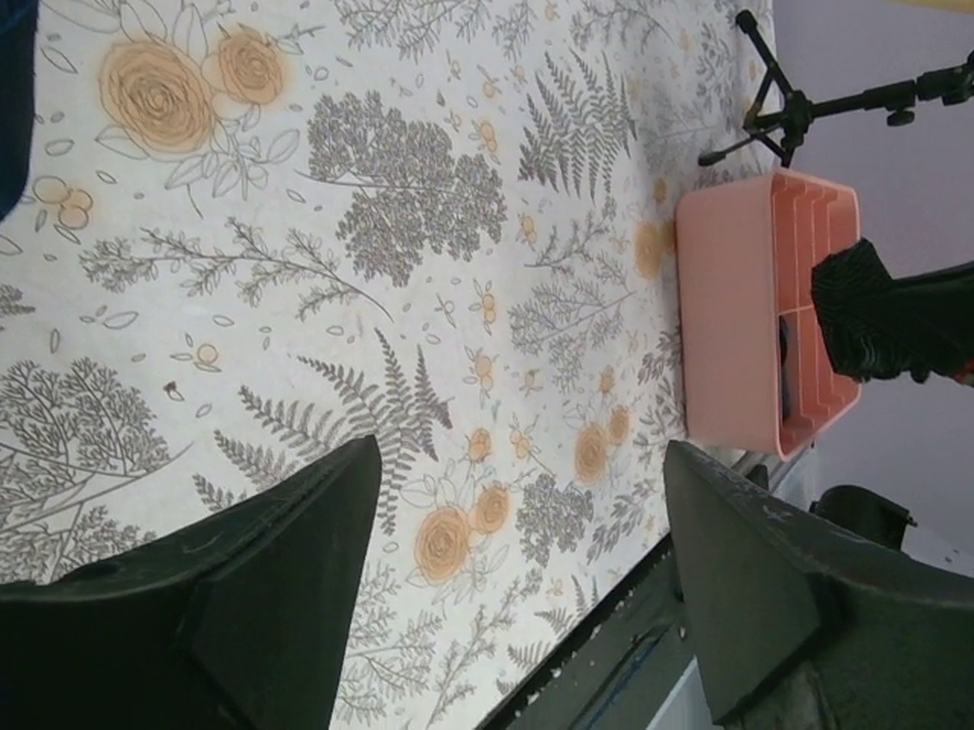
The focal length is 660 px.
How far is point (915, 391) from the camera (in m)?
0.810
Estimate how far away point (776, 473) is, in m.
0.787
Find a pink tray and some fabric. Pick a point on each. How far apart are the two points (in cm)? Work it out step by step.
Pink tray: pixel (763, 227), depth ~ 50.2 cm
Fabric: pixel (332, 244), depth ~ 29.0 cm
Gap in the image plane ~ 27.4 cm
Depth gap = 50.2 - 29.0 = 21.2 cm
Total distance = sqrt(gap in the image plane**2 + depth gap**2) = sqrt(27.4**2 + 21.2**2) = 34.6 cm
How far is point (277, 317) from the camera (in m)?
0.270
